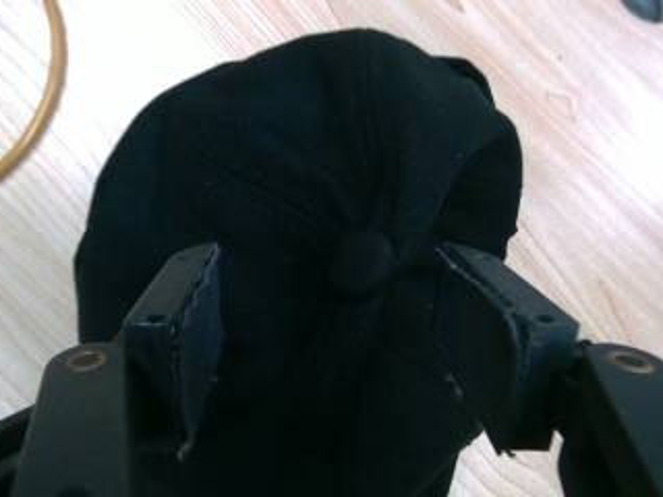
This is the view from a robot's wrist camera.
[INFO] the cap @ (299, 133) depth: 148mm
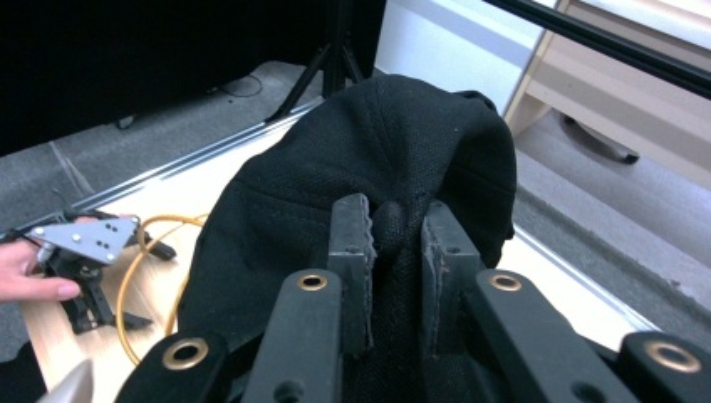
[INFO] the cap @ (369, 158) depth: 130mm
